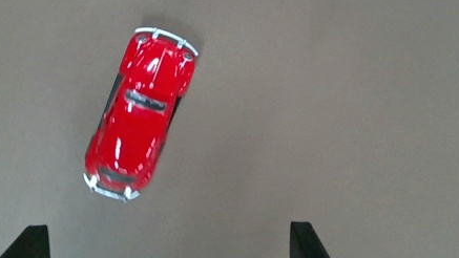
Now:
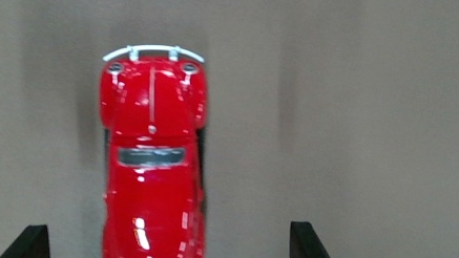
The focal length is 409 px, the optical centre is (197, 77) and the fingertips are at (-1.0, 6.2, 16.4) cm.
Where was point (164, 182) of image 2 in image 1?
[145, 120]
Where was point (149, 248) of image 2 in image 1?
[118, 158]
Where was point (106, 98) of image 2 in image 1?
[129, 56]
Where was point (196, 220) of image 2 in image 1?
[155, 155]
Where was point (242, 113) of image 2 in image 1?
[208, 97]
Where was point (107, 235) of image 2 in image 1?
[95, 141]
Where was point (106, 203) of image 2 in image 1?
[103, 121]
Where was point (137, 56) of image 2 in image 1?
[157, 36]
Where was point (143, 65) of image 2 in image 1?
[159, 44]
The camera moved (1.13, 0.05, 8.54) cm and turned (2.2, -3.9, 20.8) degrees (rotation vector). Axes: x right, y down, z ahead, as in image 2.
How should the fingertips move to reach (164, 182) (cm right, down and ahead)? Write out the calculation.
In image 1: (145, 120)
Lens distortion: small
Corrected for the turn = (145, 120) rotated by (-2.2, 3.9, -20.8) degrees = (194, 146)
Parallax in y = 146 − 182 = -36 px
Pixels from centre = 146 − 77 = 69 px
Depth = (focal length × move down − pixels from centre × move ahead) ÷ parallax = (409 × 0.05 − 69 × 8.54) ÷ (-36) = (20.45 − 589.26) ÷ (-36) = -568.81 ÷ (-36) = 15.8 cm
Right of the camera = (x − centre x) × depth ÷ focal length = (164 − 197) × 15.8 ÷ 409 = -1.3 cm
Down from the camera = (y − centre y) × depth ÷ focal length = (182 − 77) × 15.8 ÷ 409 = 4.1 cm
From the fingertips = (right, down, depth) − fingertips = (-1.3, 4.1, 15.8) − (-1.0, 6.2, 16.4) = (-0.3, -2.1, -0.6) cm
Would the fingertips close on that exact spot? no
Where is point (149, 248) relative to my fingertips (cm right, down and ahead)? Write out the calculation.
In image 1: (118, 158)
Lens distortion: small
Corrected for the turn = (118, 158) rotated by (-2.2, 3.9, -20.8) degrees = (182, 191)
Parallax in y = 191 − 248 = -57 px
Pixels from centre = 191 − 77 = 114 px
Depth = (focal length × move down − pixels from centre × move ahead) ÷ parallax = (409 × 0.05 − 114 × 8.54) ÷ (-57) = (20.45 − 973.56) ÷ (-57) = -953.11 ÷ (-57) = 16.7 cm
Right of the camera = (x − centre x) × depth ÷ focal length = (149 − 197) × 16.7 ÷ 409 = -2.0 cm
Down from the camera = (y − centre y) × depth ÷ focal length = (248 − 77) × 16.7 ÷ 409 = 7.0 cm
From the fingertips = (right, down, depth) − fingertips = (-2.0, 7.0, 16.7) − (-1.0, 6.2, 16.4) = (-1.0, 0.8, 0.3) cm
Would the fingertips close on that exact spot? yes
